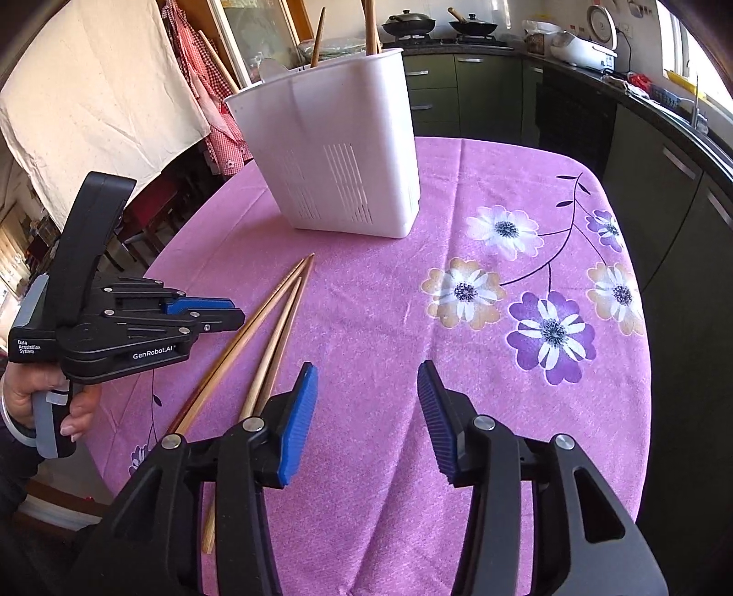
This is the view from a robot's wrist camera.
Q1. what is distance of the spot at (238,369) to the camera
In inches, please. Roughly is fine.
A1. 8 inches

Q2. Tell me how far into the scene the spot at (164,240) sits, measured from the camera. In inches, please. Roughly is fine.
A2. 75 inches

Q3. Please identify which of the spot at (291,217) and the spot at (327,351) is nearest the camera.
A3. The spot at (327,351)

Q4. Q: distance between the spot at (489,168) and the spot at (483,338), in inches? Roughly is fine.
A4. 9 inches

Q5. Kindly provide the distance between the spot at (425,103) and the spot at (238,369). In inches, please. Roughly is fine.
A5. 66 inches

